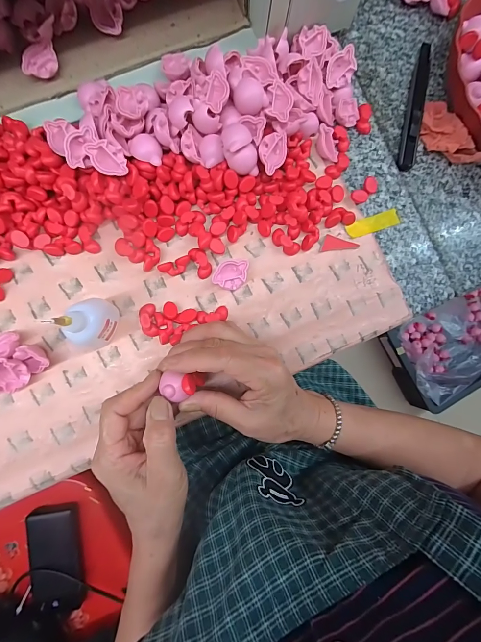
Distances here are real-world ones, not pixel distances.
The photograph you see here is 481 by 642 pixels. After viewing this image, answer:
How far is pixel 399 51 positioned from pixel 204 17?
0.226 metres

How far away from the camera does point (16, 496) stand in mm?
303

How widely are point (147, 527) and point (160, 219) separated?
0.268 metres

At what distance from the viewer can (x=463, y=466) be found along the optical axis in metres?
0.300

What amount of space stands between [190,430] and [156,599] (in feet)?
0.543

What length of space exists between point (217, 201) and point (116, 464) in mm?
245

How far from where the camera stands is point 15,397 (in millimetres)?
303

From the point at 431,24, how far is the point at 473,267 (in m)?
0.294

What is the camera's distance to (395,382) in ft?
3.590

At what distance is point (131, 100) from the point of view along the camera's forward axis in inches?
11.43

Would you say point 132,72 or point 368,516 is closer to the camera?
point 368,516

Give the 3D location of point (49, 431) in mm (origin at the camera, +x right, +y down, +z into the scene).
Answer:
(-179, 103, 302)

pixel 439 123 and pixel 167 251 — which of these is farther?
pixel 439 123

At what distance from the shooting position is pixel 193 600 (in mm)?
211

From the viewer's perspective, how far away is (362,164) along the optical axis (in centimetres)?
35.2

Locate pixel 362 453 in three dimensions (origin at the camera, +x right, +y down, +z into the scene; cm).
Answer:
(11.3, 12.3, 30.1)

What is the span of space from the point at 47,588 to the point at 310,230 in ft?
2.194

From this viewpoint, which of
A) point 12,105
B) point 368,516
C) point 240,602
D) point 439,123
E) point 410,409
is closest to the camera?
point 240,602

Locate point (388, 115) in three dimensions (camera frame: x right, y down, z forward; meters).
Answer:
(0.169, -0.235, 0.369)

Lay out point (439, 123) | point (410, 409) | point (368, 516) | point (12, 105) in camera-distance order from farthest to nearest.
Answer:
1. point (410, 409)
2. point (439, 123)
3. point (12, 105)
4. point (368, 516)

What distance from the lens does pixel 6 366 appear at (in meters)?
0.277

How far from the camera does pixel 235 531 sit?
0.236 meters
